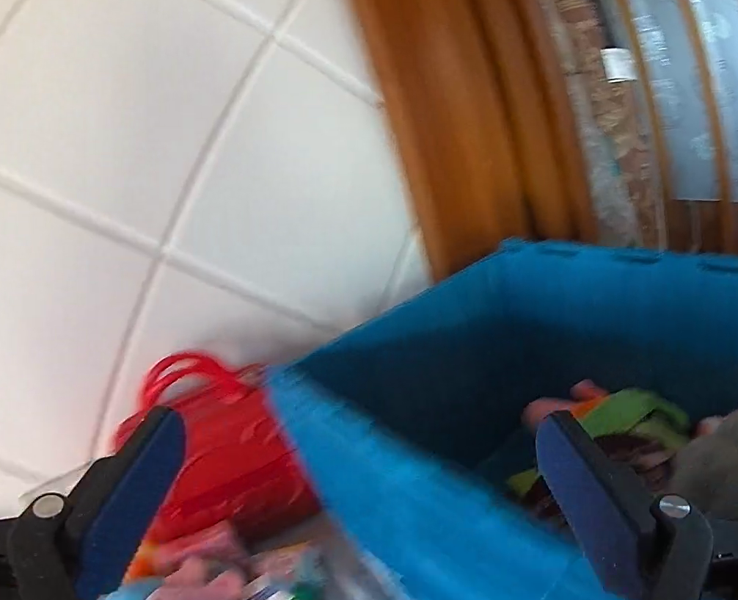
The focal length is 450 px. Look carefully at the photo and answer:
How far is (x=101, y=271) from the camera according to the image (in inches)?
23.15

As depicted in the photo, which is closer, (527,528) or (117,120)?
(527,528)

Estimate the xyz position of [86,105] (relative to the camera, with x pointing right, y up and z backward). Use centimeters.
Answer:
(-42.3, 28.9, -53.3)

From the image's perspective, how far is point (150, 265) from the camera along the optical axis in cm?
63.0

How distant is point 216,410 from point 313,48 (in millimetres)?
628

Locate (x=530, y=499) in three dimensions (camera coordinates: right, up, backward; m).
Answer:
(0.171, -0.211, -0.424)

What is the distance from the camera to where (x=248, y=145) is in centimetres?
68.8

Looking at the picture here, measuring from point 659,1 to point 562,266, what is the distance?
1.115 metres

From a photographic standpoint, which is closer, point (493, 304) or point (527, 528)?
point (527, 528)

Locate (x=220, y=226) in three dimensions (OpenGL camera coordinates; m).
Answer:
(-0.236, 0.116, -0.683)

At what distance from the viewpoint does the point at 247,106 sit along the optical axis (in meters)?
0.675

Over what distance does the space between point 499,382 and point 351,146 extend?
0.485 meters

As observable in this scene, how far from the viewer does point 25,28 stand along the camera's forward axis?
44.4 centimetres

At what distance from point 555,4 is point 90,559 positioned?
4.376ft

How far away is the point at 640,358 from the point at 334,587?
485mm

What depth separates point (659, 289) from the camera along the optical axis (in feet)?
1.472

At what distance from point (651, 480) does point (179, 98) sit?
2.561 feet

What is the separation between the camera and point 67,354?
0.571m

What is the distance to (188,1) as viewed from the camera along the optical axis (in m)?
0.584

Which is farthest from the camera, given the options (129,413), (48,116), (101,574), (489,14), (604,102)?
(604,102)

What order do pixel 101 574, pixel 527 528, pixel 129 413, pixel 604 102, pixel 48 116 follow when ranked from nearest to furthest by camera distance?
pixel 101 574 < pixel 527 528 < pixel 48 116 < pixel 129 413 < pixel 604 102

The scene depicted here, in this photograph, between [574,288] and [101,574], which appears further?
[574,288]

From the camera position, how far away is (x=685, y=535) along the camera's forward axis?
58 mm
